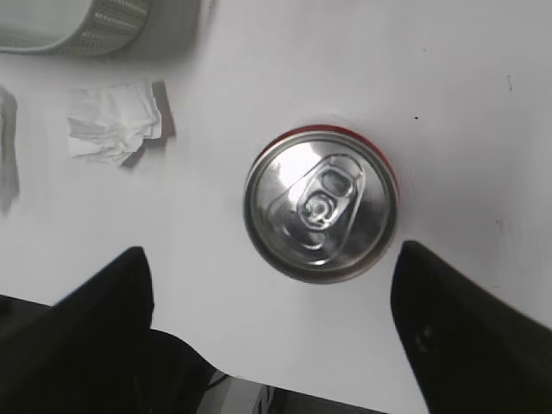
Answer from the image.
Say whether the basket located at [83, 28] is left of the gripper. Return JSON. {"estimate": true}
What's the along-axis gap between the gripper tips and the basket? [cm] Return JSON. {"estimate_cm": 12.8}
